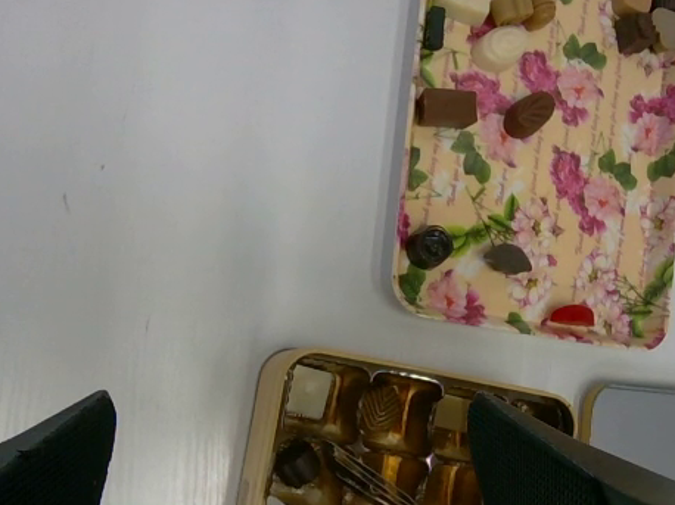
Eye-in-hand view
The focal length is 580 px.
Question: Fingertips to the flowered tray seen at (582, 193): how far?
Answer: 0.342 meters

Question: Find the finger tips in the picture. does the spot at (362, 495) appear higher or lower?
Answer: lower

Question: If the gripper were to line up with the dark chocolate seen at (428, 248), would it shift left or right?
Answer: right

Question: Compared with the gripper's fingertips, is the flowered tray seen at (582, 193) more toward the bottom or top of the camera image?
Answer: top

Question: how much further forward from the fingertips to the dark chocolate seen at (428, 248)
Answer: 0.189 meters

